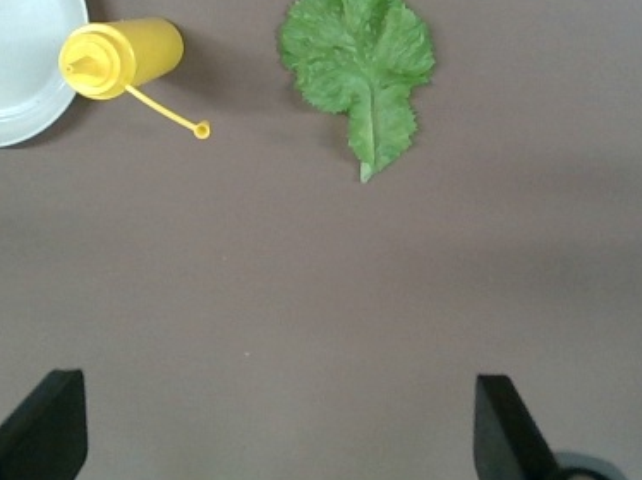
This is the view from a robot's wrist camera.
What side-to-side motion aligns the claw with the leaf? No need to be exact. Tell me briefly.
Roughly 3 cm right for the leaf.
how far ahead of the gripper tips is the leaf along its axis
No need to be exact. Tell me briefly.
Looks like 37 cm.
